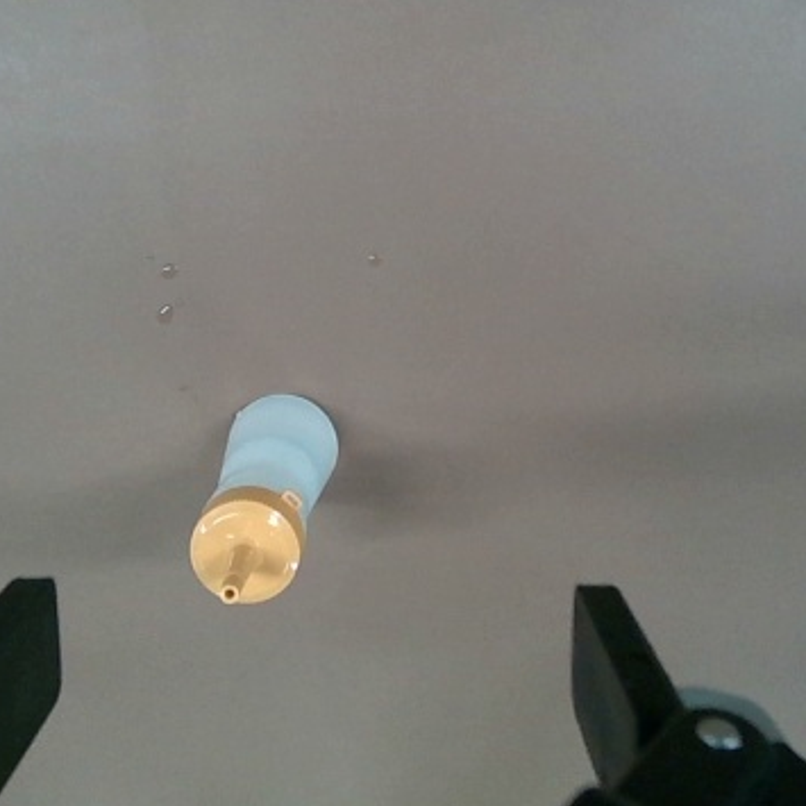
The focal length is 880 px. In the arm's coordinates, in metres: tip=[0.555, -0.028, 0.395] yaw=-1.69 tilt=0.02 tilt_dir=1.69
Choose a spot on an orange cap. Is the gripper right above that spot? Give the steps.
Orange cap: pixel (246, 548)
Where the gripper would land: (370, 300)
Error right in the image ≈ -0.056 m
Error up in the image ≈ -0.095 m
Image right, in the arm's axes = (cos(yaw), sin(yaw)) = (cos(-1.69), sin(-1.69)) = (-0.119, -0.993)
Image up, in the arm's axes = (-sin(yaw), cos(yaw)) = (0.993, -0.119)
Move = error right × image right + error up × image up = -0.056 × (-0.119, -0.993) + (-0.095) × (0.993, -0.119) = (-0.088, 0.067) m
Target = tip + move = (0.555, -0.028) + (-0.088, 0.067) = (0.467, 0.039) m
Distance to move = √((-0.088)² + 0.067²) = 0.111 m
Lined up (within 0.02 m)? 0.111 ≥ 0.02, so no
